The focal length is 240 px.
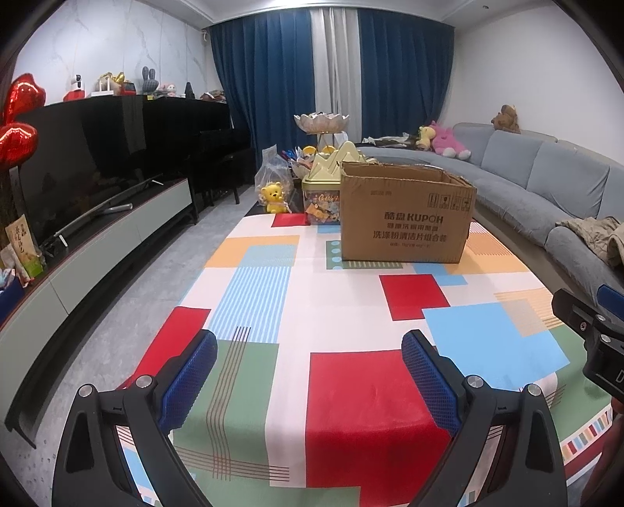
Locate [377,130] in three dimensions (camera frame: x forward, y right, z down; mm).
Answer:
(2459, 812, -1601)

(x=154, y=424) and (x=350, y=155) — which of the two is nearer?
(x=154, y=424)

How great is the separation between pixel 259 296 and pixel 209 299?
0.081 m

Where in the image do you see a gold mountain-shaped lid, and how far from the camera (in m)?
(327, 187), 0.510 m

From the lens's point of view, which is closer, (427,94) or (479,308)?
(479,308)

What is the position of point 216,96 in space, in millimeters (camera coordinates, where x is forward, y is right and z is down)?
(2123, -1072, -1959)

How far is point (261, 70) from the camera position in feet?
6.747

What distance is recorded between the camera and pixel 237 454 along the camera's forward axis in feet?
0.573

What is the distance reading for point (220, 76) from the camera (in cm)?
211.9

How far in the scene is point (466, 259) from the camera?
40.7 centimetres

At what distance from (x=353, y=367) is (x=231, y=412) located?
0.445 feet

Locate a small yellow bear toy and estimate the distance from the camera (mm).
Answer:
(273,197), 619 mm

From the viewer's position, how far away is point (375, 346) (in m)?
0.260

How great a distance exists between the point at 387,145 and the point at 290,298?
2211mm

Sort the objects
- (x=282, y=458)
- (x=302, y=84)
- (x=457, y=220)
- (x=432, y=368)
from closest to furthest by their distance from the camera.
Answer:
1. (x=432, y=368)
2. (x=282, y=458)
3. (x=457, y=220)
4. (x=302, y=84)

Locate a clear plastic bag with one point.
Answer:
(273, 173)

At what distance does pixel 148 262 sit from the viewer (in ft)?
4.284

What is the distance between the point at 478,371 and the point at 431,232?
0.239m

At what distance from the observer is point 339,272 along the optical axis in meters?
0.393

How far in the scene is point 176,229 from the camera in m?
1.724
